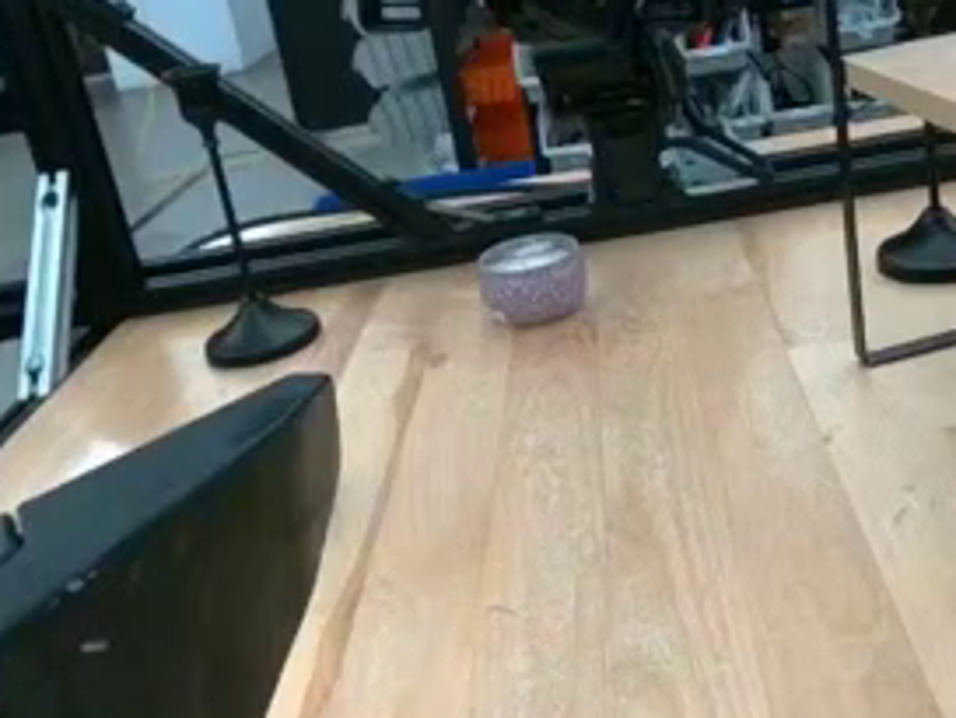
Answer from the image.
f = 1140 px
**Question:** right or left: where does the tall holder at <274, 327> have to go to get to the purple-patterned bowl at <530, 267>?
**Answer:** right

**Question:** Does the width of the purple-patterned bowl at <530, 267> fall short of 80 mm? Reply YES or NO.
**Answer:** YES

